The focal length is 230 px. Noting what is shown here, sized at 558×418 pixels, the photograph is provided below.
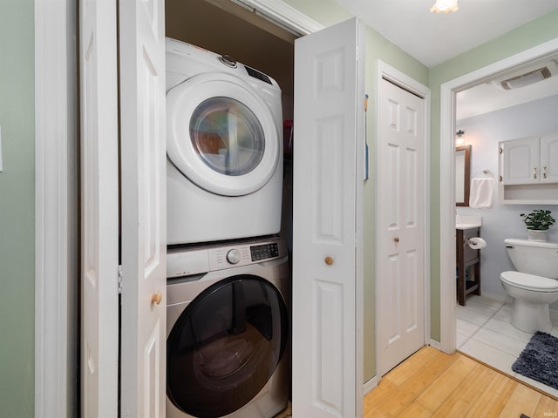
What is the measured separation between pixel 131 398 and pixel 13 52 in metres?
0.91

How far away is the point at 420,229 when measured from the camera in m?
1.87

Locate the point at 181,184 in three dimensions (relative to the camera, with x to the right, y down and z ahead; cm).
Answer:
(-36, -9, 86)

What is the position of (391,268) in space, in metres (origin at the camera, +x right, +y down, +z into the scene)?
(0.81, 0.43, 1.67)

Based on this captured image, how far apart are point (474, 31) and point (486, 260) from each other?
2.68m

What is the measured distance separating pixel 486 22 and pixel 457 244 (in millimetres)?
2078

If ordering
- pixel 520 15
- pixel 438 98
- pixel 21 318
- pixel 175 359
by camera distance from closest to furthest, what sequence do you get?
pixel 21 318 → pixel 175 359 → pixel 520 15 → pixel 438 98

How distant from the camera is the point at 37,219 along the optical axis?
0.65 m

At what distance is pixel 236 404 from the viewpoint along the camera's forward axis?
101 cm

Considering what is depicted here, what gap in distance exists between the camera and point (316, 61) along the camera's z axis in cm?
109

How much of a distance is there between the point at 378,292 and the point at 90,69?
5.71 ft

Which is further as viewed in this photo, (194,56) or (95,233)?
(194,56)

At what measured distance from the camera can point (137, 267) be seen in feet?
1.55

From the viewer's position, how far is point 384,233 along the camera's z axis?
1.61 metres

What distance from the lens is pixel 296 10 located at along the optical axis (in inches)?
45.0

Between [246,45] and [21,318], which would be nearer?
[21,318]

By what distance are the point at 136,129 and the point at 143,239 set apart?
0.76ft

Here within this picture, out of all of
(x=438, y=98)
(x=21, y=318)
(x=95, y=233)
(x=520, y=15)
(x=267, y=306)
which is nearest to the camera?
(x=95, y=233)

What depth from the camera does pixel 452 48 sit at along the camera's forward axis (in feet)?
5.57

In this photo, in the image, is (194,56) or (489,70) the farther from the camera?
(489,70)

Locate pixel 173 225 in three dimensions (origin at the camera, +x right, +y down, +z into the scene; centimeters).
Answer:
(-39, 6, 86)

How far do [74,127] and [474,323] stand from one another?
11.0 ft

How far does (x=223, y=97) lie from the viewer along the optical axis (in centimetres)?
97
